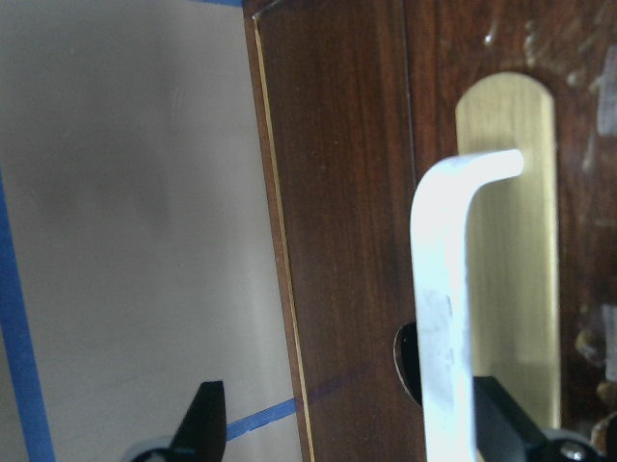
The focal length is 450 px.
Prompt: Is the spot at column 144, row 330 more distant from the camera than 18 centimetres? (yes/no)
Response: yes

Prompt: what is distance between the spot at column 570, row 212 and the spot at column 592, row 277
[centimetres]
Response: roughly 2 centimetres

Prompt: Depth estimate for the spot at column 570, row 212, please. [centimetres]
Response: roughly 12 centimetres

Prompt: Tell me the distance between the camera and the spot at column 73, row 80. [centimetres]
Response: roughly 20 centimetres

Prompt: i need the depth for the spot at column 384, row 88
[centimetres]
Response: roughly 17 centimetres

